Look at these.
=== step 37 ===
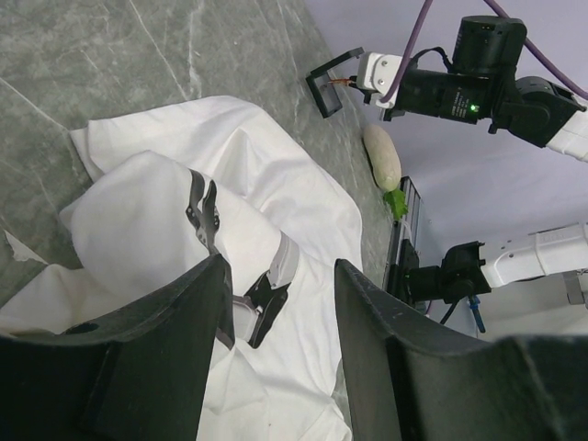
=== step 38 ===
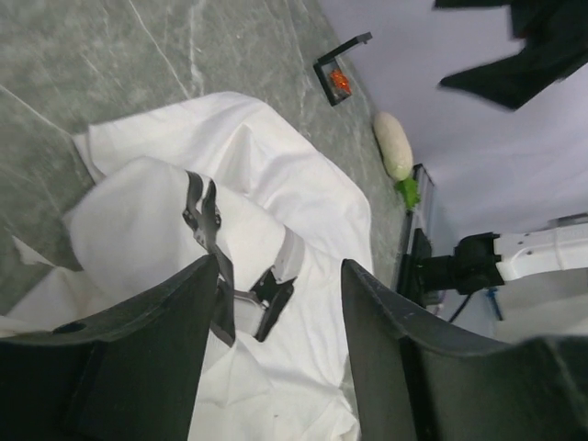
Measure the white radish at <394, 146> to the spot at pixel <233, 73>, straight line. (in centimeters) 35.0 cm
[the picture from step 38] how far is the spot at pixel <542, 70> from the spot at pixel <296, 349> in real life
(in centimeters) 35.0 cm
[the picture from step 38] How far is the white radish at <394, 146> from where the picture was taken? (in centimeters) 65.3 cm
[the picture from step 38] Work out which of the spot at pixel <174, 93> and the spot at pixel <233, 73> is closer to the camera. The spot at pixel <174, 93>
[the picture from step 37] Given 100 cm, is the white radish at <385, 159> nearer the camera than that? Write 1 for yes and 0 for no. 1
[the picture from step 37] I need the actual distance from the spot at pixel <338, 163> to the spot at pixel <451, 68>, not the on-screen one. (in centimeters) 21.3 cm
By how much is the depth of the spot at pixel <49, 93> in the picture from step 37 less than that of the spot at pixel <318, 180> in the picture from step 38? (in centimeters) 22.5 cm
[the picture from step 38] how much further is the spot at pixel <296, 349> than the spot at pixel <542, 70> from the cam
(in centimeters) 8.4 cm
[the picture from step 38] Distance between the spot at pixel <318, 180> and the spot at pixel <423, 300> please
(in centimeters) 33.4 cm
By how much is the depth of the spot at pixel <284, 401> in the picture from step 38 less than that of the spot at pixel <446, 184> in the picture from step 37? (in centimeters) 50.7 cm
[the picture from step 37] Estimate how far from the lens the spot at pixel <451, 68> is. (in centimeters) 43.8 cm
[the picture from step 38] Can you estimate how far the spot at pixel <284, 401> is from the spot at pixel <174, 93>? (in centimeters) 31.7 cm
